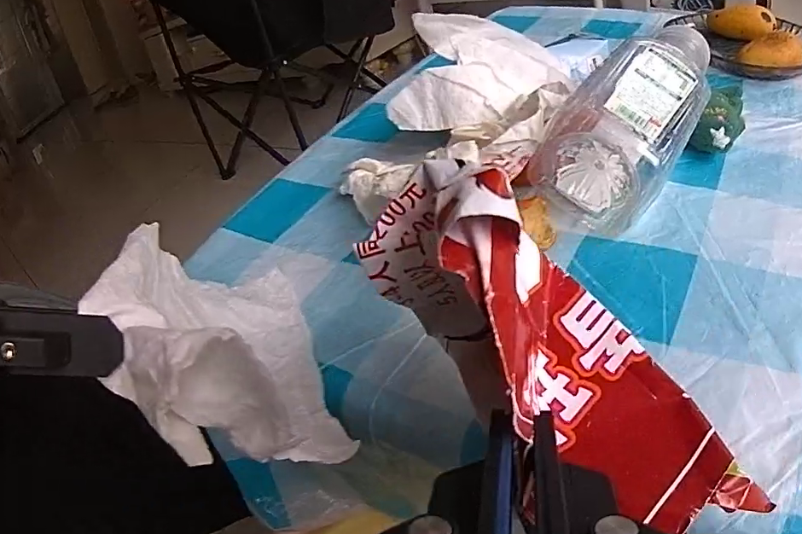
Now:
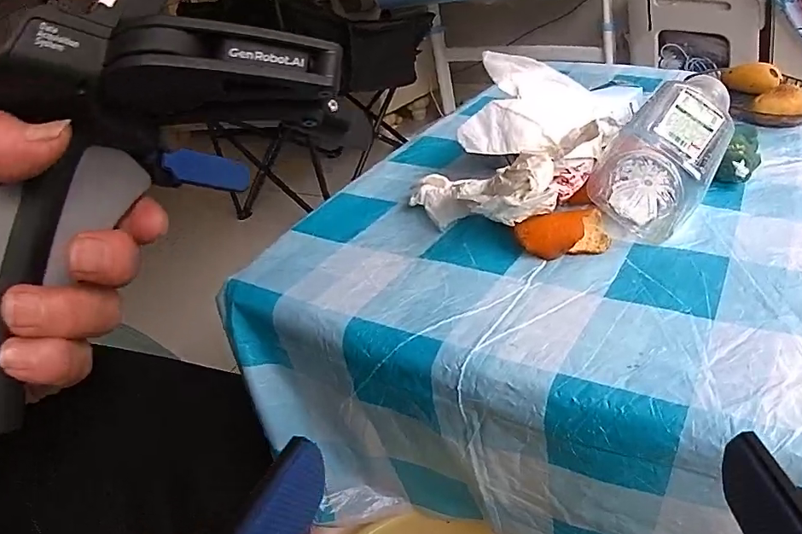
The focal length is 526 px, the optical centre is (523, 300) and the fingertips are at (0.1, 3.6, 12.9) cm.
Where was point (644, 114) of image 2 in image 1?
[591, 85]
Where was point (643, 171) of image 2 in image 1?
[592, 153]
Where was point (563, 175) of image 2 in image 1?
[495, 162]
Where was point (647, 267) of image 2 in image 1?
[597, 269]
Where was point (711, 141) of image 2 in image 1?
[678, 112]
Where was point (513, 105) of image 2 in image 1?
[450, 73]
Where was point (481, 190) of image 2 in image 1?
[405, 182]
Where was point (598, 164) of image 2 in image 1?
[538, 145]
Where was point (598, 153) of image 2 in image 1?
[538, 133]
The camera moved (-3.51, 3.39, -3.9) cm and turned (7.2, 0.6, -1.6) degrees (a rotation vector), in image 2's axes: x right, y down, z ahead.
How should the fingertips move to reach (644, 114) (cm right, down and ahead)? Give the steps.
In image 1: (591, 85)
Lens distortion: too large to triangulate
Depth ≈ 26.3 cm
Right of the camera ≈ 6.5 cm
Down from the camera ≈ -9.9 cm
Offset = (right, down, depth) − fingertips = (6.5, -9.9, 26.3) − (0.1, 3.6, 12.9) = (6.4, -13.5, 13.4) cm
Between the fingers? no
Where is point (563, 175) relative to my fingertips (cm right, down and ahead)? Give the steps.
In image 1: (495, 162)
Lens distortion: small
With the camera's turn undone = (495, 162) rotated by (-7.2, -0.6, 1.6) degrees = (493, 230)
Disparity in x = 493 − 563 = -70 px
Pixels from centre = 493 − 523 = -30 px
Depth = (focal length × move right − pixels from centre × move ahead) ÷ disparity = (526 × (-3.51) − (-30) × (-3.9)) ÷ (-70) = (-1846.26 − 117) ÷ (-70) = -1963.26 ÷ (-70) = 28.0 cm
Right of the camera ≈ 2.2 cm
Down from the camera ≈ -6.9 cm
Offset = (right, down, depth) − fingertips = (2.2, -6.9, 28.0) − (0.1, 3.6, 12.9) = (2.1, -10.5, 15.1) cm
Between the fingers? no
